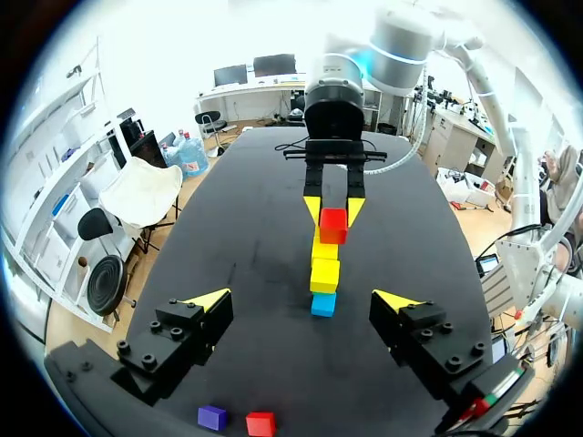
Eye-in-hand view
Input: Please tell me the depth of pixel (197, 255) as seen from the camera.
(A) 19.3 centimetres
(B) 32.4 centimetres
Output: B
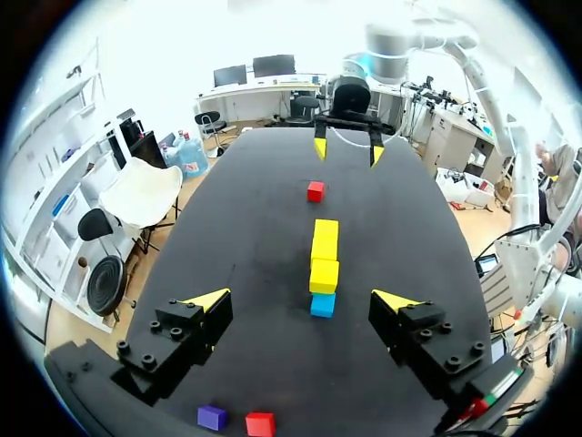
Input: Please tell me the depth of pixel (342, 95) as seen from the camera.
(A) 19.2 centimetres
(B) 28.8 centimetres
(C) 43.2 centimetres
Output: B
